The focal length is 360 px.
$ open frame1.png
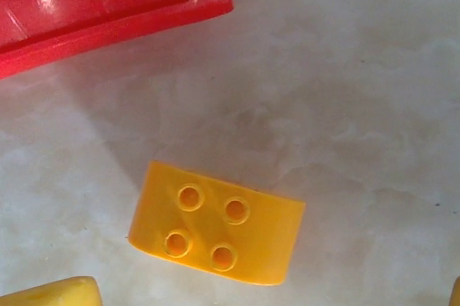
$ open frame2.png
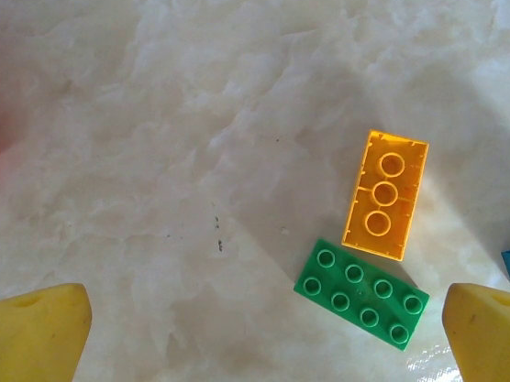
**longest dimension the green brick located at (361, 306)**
6.3 cm

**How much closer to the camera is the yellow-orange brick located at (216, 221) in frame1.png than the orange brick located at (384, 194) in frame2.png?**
7.3 cm

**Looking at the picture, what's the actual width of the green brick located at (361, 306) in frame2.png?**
3.1 cm

